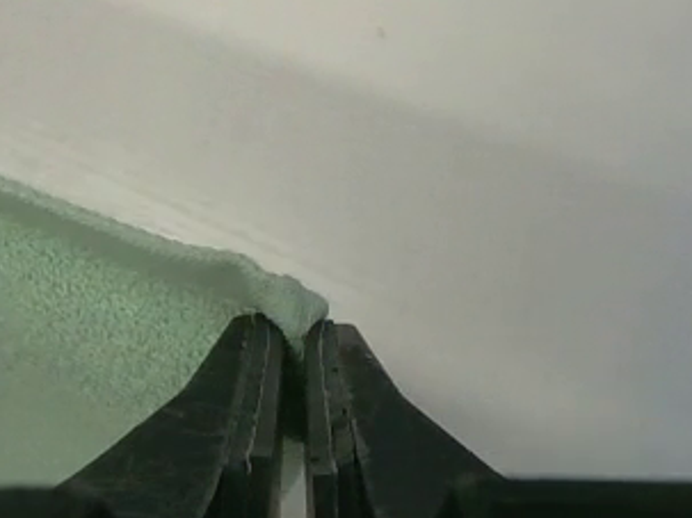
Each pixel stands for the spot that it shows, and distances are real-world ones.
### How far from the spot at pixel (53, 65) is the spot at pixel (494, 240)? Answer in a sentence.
The distance from the spot at pixel (494, 240) to the spot at pixel (53, 65) is 0.193m.

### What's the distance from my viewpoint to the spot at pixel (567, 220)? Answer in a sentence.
The z-distance from the camera to the spot at pixel (567, 220) is 0.365m.

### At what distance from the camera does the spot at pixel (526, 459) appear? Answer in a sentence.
The camera is separated from the spot at pixel (526, 459) by 0.352m.

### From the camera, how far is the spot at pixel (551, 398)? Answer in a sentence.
From the viewpoint of this photo, the spot at pixel (551, 398) is 0.355m away.

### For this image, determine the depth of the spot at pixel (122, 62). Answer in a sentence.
The spot at pixel (122, 62) has a depth from the camera of 0.361m.

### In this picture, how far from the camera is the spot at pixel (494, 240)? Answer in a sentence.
From the look of it, the spot at pixel (494, 240) is 0.362m from the camera.

